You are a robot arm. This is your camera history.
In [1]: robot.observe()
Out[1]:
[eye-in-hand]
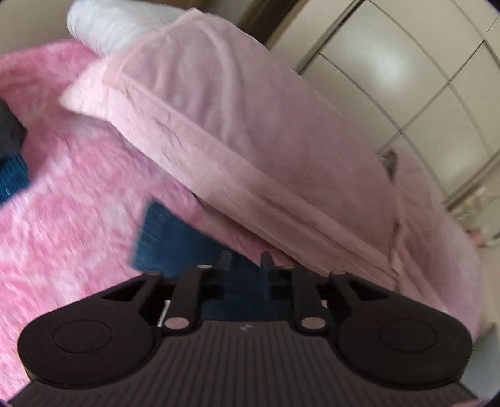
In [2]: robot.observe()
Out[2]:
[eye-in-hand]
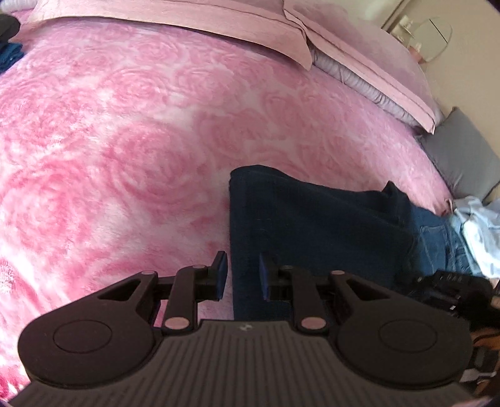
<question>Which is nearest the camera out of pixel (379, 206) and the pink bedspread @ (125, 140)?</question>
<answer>pink bedspread @ (125, 140)</answer>
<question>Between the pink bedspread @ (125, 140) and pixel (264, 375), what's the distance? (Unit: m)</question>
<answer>0.239</answer>
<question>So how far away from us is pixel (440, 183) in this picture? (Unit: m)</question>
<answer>0.614</answer>
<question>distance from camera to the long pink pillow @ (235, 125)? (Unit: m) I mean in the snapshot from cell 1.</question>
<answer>0.308</answer>
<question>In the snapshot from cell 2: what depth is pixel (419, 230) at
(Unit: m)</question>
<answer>0.317</answer>
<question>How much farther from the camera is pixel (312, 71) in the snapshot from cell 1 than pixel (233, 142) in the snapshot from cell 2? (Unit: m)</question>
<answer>1.267</answer>
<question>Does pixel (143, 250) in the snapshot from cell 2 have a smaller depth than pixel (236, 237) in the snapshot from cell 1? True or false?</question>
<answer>true</answer>
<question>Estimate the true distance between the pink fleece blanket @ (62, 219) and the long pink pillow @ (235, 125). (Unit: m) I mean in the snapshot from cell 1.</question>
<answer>0.257</answer>
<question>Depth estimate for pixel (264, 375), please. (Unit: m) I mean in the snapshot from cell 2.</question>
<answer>0.042</answer>
